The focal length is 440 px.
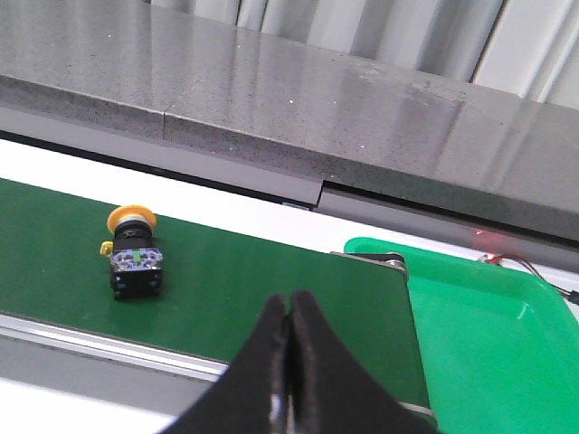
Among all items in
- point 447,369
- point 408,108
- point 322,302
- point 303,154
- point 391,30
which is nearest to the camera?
point 322,302

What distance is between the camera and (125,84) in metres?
0.62

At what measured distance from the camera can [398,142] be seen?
0.66 metres

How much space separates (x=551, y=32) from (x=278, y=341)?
1.19 m

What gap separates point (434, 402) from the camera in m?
0.40

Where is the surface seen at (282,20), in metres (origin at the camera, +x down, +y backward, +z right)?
(-0.445, -1.070, -0.009)

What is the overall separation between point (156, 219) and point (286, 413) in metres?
0.35

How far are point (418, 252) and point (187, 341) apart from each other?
12.61 inches

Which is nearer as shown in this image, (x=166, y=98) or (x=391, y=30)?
(x=166, y=98)

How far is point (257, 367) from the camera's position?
78mm

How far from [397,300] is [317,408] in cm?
35.0

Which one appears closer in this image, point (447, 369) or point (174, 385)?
point (174, 385)

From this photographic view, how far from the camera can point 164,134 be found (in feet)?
1.93

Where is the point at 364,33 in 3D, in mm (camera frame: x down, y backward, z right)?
(-408, -1053, 182)

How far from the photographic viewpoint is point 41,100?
58.1cm

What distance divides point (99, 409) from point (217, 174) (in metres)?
0.35

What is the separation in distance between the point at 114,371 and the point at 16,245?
5.20 inches

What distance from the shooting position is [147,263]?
0.33m

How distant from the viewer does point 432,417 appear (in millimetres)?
305

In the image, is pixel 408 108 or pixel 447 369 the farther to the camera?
pixel 408 108

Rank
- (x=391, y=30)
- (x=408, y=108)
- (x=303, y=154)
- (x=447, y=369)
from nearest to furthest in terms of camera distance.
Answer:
(x=447, y=369) → (x=303, y=154) → (x=408, y=108) → (x=391, y=30)

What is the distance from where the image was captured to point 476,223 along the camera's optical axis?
617 mm

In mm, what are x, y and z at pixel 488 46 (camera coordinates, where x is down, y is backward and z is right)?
(-380, -1067, 478)
